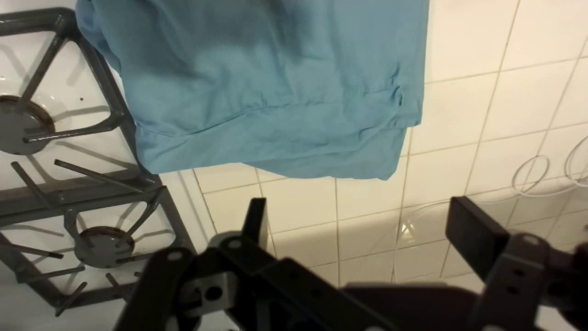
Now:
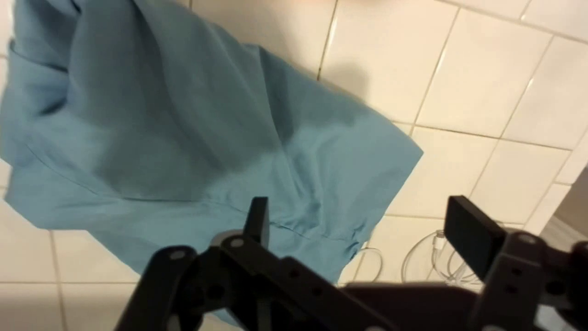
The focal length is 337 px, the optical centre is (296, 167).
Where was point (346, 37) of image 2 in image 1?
[527, 15]
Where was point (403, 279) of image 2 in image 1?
[567, 174]
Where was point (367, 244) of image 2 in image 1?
[538, 153]
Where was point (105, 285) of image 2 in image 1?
[362, 217]
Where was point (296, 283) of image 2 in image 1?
on the gripper
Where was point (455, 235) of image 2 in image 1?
on the gripper
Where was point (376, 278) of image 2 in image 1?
[545, 176]
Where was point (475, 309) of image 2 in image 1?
on the gripper
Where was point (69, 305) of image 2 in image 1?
[342, 233]
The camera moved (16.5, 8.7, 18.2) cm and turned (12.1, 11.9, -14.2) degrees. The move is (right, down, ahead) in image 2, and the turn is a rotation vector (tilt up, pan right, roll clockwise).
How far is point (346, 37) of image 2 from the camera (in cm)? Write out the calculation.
Match in image 1: (527, 15)
Lens distortion: small
With the camera's turn undone = (527, 15) rotated by (-12.1, -11.9, 14.2) degrees = (444, 148)
Parallax in y = 148 - 37 = 111 px
Pixels from centre = 148 - 167 = -19 px
Depth = (focal length · move down - pixels from centre · move ahead) / parallax = (337 · 8.7 - (-19) · 18.2) / 111 = (2931.9 - (-345.8)) / 111 = 3277.7 / 111 = 29.5 cm
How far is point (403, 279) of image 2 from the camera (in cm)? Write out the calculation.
Match in image 1: (567, 174)
Lens distortion: small
With the camera's turn undone = (567, 174) rotated by (-12.1, -11.9, 14.2) degrees = (459, 294)
Parallax in x = 459 - 403 = 56 px
Pixels from centre = 459 - 296 = 163 px
Depth = (focal length · move right - pixels from centre · move ahead) / parallax = (337 · 16.5 - 163 · 18.2) / 56 = (5560.5 - 2966.6) / 56 = 2593.9 / 56 = 46.3 cm
